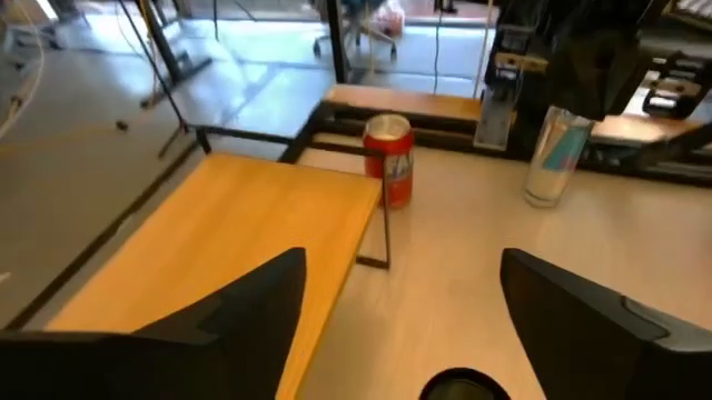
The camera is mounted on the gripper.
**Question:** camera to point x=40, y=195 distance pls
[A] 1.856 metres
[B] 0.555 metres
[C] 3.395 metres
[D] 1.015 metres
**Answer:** A

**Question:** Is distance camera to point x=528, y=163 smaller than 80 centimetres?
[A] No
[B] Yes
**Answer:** B

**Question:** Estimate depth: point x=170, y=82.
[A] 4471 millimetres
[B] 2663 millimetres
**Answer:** B

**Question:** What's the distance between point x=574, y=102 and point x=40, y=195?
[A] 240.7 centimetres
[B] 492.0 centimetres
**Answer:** A

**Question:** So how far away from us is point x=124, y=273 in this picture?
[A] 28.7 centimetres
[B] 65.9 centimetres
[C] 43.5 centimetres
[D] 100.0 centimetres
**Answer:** A

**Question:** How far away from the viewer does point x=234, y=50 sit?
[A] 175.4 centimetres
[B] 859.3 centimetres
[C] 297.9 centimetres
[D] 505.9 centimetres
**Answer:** C

